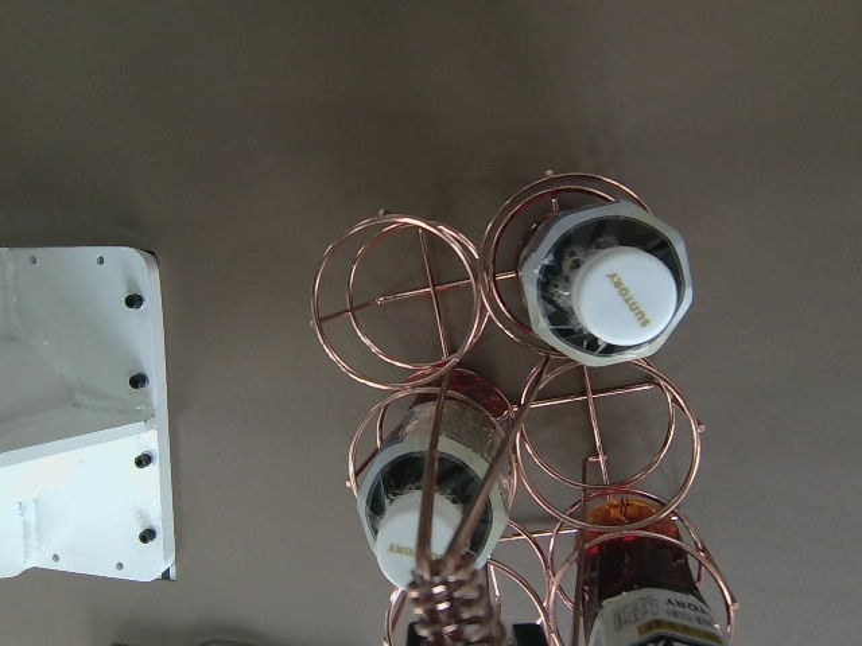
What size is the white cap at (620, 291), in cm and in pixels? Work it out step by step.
Actual size ≈ 3.4 cm
Edges: (587, 258), (660, 331)
Size in the image = sqrt((660 - 587)^2 + (331 - 258)^2) = 103 px
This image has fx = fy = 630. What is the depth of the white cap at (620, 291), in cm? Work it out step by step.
Distance from the camera = focal length * actual size / size in the image = 630 * 3.4 / 103 = 20.8 cm
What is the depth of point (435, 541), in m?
0.21
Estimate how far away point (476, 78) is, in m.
0.41
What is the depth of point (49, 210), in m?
0.48
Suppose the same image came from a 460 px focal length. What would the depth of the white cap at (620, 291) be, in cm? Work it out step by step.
Distance from the camera = focal length * actual size / size in the image = 460 * 3.4 / 103 = 15.2 cm
